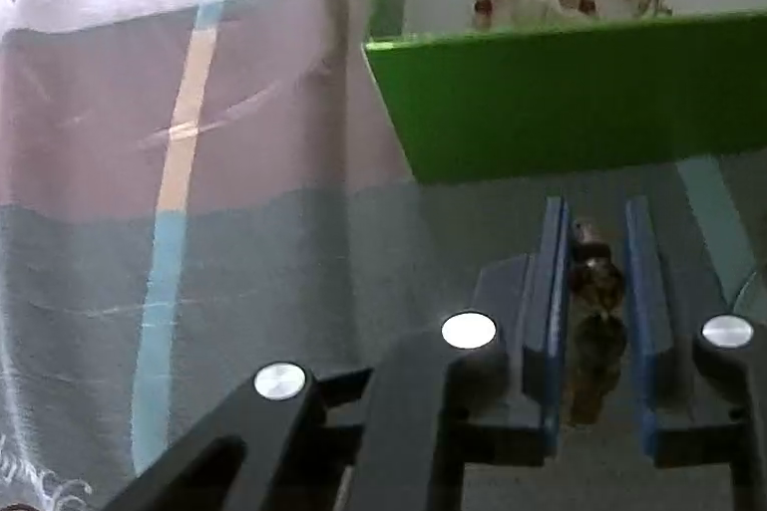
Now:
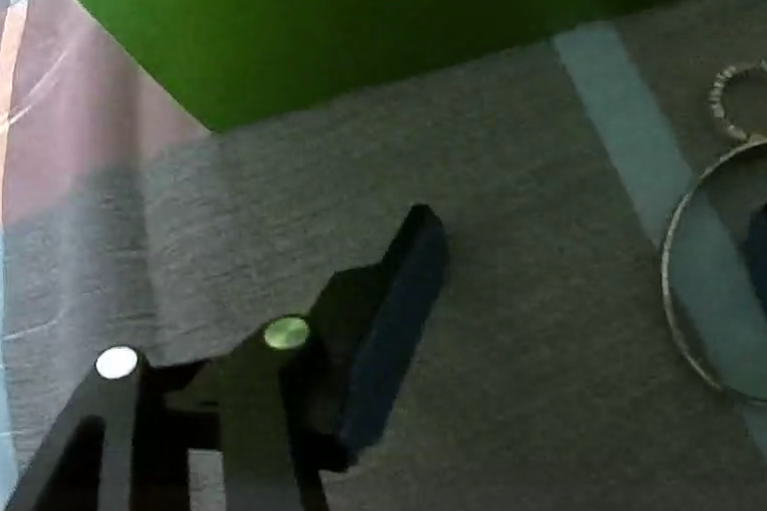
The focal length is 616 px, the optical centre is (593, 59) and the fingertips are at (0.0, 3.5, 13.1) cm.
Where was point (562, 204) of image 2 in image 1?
[672, 269]
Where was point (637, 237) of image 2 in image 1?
[717, 295]
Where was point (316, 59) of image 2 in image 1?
[506, 152]
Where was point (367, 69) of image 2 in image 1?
[540, 162]
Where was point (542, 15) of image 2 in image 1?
[669, 146]
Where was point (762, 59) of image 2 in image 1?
out of view
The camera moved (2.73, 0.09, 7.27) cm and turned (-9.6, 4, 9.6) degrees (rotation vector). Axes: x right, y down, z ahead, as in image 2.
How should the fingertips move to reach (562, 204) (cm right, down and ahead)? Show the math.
Same point in image 1: (672, 269)
Lens distortion: too large to triangulate
Estimated depth ~ 13.0 cm
Right of the camera = (x - centre x) * depth / focal length = (562 - 593) * 13.0 / 616 = -0.7 cm
Down from the camera = (y - centre y) * depth / focal length = (204 - 59) * 13.0 / 616 = 3.1 cm
Offset = (right, down, depth) - fingertips = (-0.7, 3.1, 13.0) - (0.0, 3.5, 13.1) = (-0.7, -0.4, -0.1) cm
Between the fingers? yes
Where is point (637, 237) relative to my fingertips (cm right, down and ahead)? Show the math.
Same point in image 1: (717, 295)
Lens distortion: too large to triangulate
Estimated depth ~ 12.6 cm
Right of the camera ~ 0.9 cm
Down from the camera ~ 3.8 cm
Offset = (right, down, depth) - fingertips = (0.9, 3.8, 12.6) - (0.0, 3.5, 13.1) = (0.9, 0.3, -0.5) cm
Between the fingers? yes
